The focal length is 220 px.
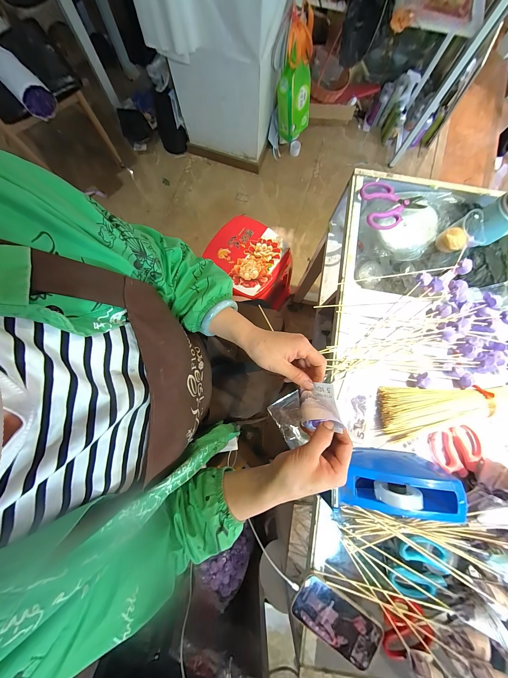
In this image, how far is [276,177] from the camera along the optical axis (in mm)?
1423

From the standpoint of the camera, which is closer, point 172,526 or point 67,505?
point 67,505

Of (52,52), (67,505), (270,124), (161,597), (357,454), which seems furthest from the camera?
(270,124)

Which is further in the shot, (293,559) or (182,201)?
(182,201)

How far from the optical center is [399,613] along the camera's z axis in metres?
0.369

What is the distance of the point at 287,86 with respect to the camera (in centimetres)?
111.5

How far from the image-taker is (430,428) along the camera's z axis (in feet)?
1.375

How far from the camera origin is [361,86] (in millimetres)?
1290

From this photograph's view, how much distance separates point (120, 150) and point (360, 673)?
227.8 cm

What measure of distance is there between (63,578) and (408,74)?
6.999 ft

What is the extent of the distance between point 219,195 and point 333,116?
87.3cm

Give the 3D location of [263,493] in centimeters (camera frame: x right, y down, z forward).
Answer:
(1.1, 19.0, 27.6)

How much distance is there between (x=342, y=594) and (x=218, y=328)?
497mm

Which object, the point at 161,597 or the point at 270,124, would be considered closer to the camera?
the point at 161,597

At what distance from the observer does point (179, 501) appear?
0.315m

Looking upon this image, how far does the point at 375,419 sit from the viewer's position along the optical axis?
0.442 metres

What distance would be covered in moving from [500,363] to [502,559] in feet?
1.028

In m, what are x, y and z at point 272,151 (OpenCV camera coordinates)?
(0.114, -1.174, 1.404)

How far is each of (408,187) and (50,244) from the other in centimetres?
70.4

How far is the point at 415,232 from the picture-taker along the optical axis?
1.777 ft

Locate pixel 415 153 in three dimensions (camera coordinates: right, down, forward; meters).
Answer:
(1.025, -1.179, 1.428)

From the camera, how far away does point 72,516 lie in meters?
0.171

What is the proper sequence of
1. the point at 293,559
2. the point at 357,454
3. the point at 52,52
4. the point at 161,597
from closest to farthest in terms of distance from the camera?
the point at 161,597 → the point at 357,454 → the point at 293,559 → the point at 52,52
